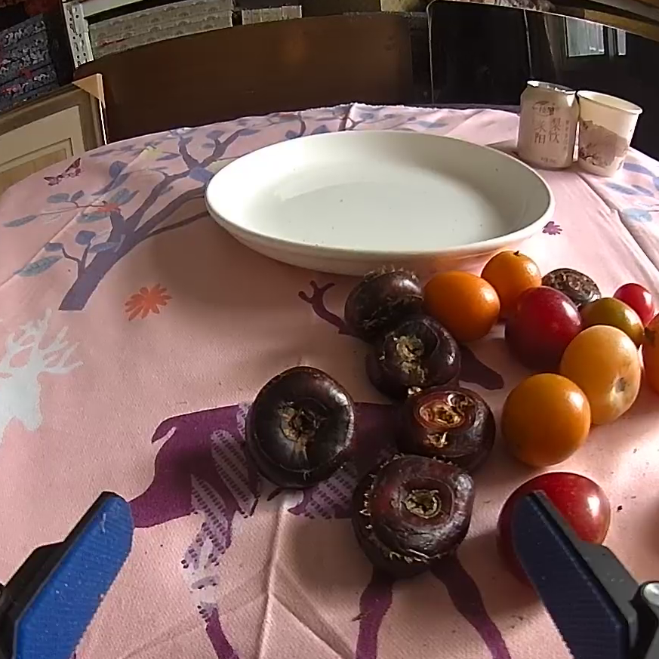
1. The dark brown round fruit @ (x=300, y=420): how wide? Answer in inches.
1.6 inches.
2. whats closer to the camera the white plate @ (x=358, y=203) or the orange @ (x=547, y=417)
The orange.
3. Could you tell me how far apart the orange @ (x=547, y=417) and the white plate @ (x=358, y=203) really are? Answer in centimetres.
24.8 centimetres.
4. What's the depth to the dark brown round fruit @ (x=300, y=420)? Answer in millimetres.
174 millimetres.
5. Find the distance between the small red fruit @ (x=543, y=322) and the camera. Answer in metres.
0.199 metres.
